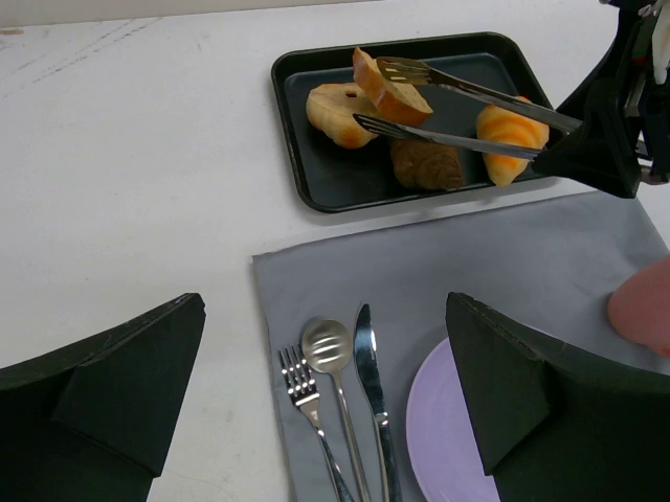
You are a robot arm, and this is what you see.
**Which lies at the greater depth: the bread located at 389,88 or the spot at pixel 129,419?**
bread located at 389,88

**How far is the black tray located at 288,137 from me, looking through this camera? (in inches) Digits only.**
18.2

**Estimate how far from the lens the orange croissant is. (in inches) Digits only.**
17.8

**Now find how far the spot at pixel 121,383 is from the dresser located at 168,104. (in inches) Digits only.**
Can't see any dresser

**Find a pale bun and give the pixel.**
335,110

